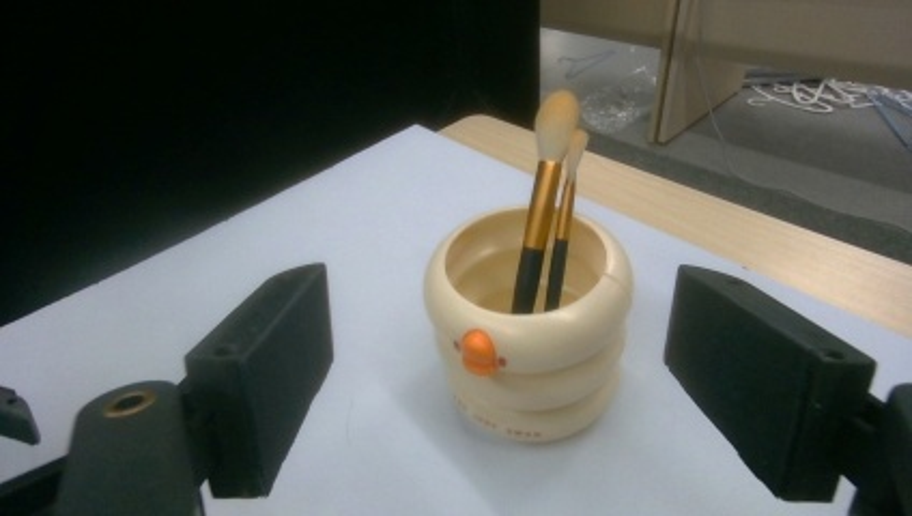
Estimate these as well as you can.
Q: For a two-finger grasp, how wide is the orange beak-like knob (cm)? Format: JSON
A: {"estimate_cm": 1.5}
Q: How far is the brush @ (558, 112) away from the orange beak-like knob @ (476, 347) (cm)? Format: JSON
A: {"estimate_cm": 11.6}
